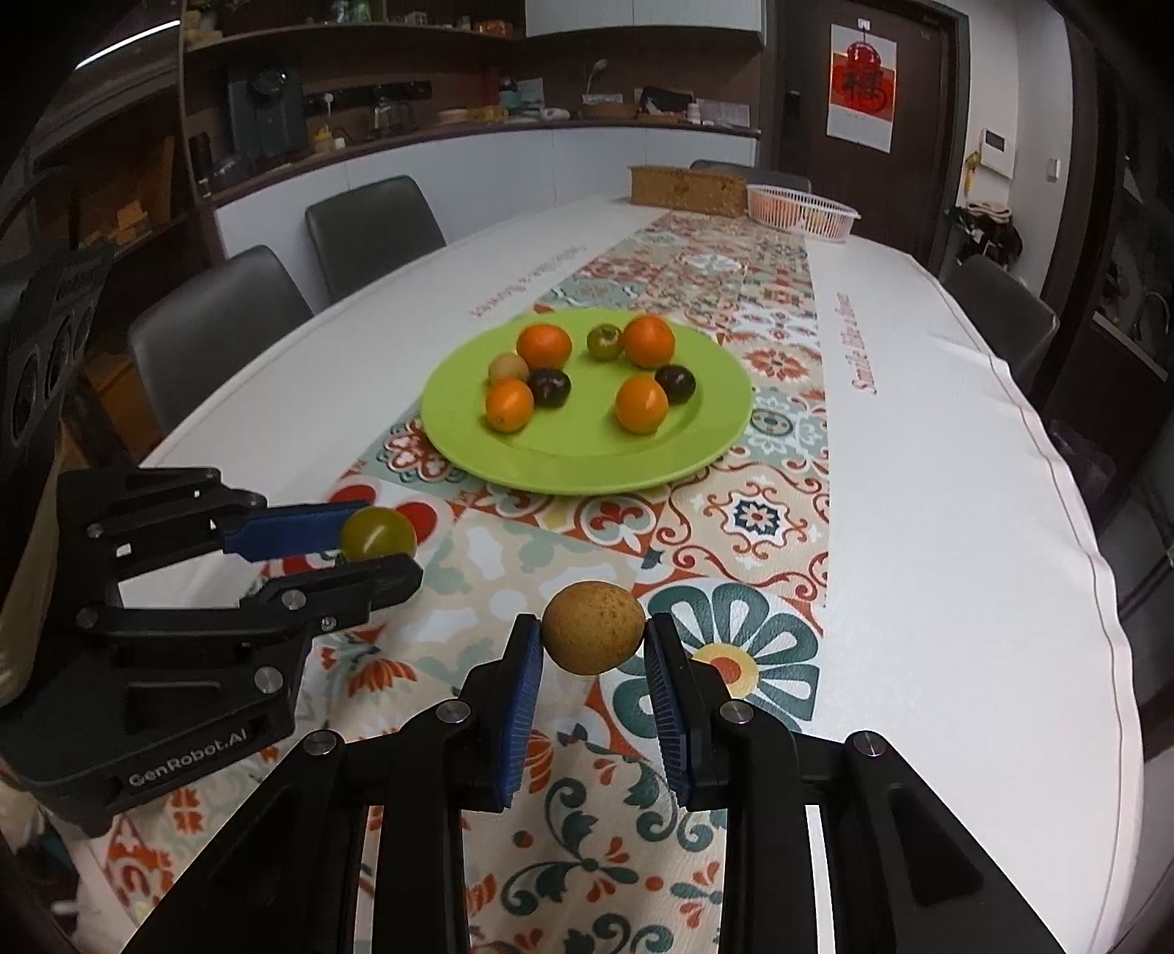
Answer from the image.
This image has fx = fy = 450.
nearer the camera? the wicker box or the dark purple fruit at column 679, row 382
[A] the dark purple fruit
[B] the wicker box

[A] the dark purple fruit

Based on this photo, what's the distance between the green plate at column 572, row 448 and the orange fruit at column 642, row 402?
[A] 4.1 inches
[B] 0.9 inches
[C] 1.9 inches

[C] 1.9 inches

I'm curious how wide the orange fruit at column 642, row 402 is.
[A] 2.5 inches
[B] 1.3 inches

[B] 1.3 inches

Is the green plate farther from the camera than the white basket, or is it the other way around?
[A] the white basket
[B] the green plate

[A] the white basket

